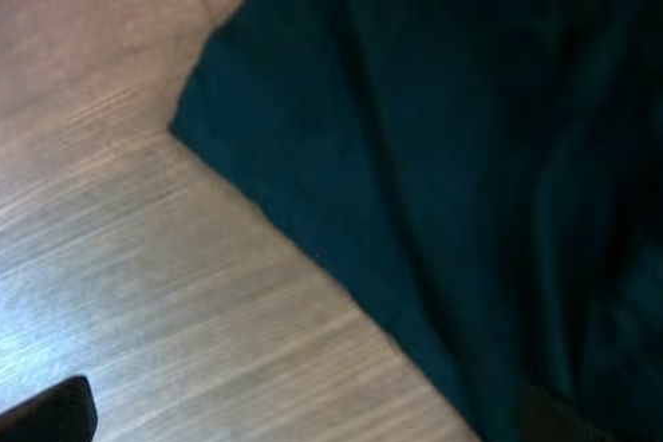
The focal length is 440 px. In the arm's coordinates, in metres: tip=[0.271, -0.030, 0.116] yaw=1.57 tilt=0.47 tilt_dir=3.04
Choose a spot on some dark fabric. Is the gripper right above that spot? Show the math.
Dark fabric: at (481, 146)
Going straight down, the gripper lands at: (300, 316)
Gap right in the picture ≈ 0.093 m
Gap up in the picture ≈ 0.089 m
Picture right, in the arm's axes = (cos(yaw), sin(yaw)) = (cos(1.57), sin(1.57)) = (0.001, 1.000)
Picture up, in the arm's axes = (-sin(yaw), cos(yaw)) = (-1.000, 0.001)
Move = gap right × picture right + gap up × picture up = 0.093 × (0.001, 1.000) + 0.089 × (-1.000, 0.001) = (-0.089, 0.093) m
Target = tip + move = (0.271, -0.030) + (-0.089, 0.093) = (0.182, 0.063) m
Distance to move = √((-0.089)² + 0.093²) = 0.129 m
Lined up (within 0.02 m)? 0.129 ≥ 0.02, so no
